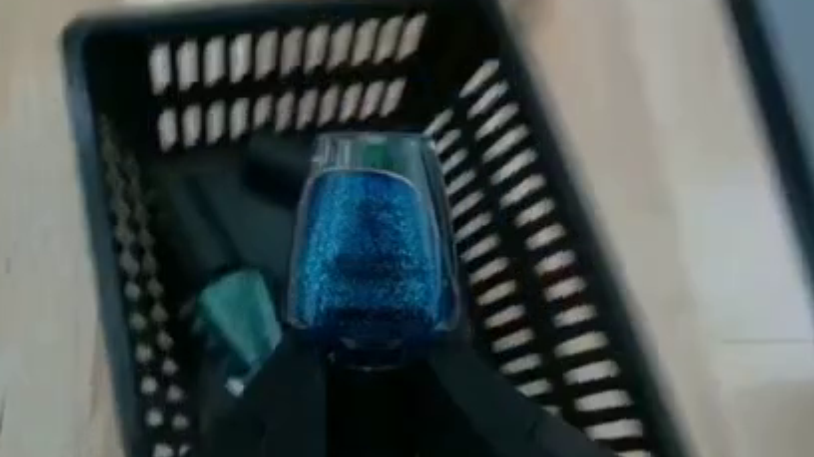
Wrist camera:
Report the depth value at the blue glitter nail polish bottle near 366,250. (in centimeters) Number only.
8.7
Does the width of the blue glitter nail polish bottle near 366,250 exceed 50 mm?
No.
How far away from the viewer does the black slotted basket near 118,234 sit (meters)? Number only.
0.135
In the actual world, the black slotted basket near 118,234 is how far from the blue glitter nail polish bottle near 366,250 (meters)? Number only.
0.068
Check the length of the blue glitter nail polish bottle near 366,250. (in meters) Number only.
0.034
